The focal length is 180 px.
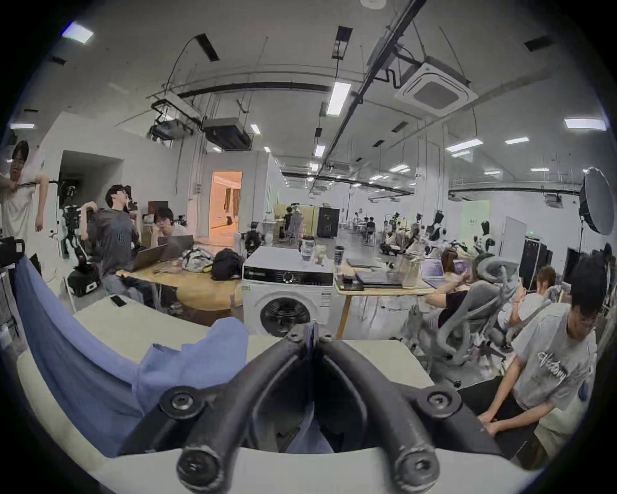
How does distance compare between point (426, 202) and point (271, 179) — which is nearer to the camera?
point (426, 202)

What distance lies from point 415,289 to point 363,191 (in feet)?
24.419

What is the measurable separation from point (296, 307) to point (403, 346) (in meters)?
0.723

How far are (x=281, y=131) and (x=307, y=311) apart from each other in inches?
319.95

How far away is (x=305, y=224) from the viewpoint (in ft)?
24.874

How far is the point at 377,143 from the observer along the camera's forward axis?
7570mm

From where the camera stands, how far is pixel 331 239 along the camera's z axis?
25.847 ft

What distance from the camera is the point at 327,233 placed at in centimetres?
791.3

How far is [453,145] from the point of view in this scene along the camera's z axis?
3.162 metres

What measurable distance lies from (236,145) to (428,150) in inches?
250.58

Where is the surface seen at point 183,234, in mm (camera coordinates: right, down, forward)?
(-1268, -128, 1566)

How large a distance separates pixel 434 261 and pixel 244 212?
5520 mm

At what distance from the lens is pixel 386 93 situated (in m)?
3.900

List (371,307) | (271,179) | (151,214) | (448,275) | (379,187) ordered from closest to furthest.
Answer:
(448,275) → (371,307) → (151,214) → (271,179) → (379,187)

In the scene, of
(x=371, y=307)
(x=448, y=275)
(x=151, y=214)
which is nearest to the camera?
(x=448, y=275)

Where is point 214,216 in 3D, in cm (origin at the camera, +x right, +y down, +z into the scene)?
(-321.7, -104.9, 568.1)

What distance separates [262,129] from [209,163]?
10.019 feet

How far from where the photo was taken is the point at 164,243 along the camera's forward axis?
3.750ft

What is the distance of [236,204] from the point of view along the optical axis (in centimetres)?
576.2

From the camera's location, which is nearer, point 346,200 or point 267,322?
point 267,322

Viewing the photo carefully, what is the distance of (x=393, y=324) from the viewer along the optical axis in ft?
6.664

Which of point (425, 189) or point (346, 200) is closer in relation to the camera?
point (425, 189)

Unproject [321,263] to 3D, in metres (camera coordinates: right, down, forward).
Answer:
(0.090, 0.112, 1.253)
